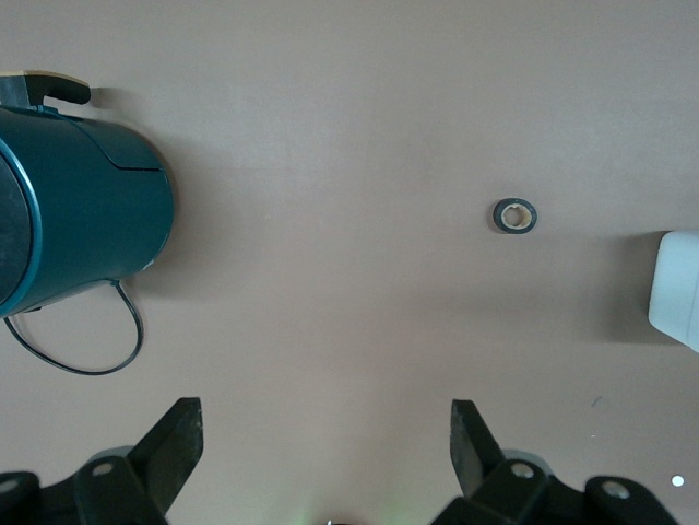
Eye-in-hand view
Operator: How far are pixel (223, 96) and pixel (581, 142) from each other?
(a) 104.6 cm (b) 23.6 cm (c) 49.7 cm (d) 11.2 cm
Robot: (c)
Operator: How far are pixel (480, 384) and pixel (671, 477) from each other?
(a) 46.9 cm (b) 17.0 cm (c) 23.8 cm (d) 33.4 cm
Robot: (d)
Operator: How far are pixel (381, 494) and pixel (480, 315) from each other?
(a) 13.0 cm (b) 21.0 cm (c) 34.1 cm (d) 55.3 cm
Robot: (c)
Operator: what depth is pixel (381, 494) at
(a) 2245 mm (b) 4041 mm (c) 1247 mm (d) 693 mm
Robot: (d)
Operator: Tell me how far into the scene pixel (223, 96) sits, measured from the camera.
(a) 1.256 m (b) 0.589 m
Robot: (b)
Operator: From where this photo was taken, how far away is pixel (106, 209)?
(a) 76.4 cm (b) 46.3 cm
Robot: (b)
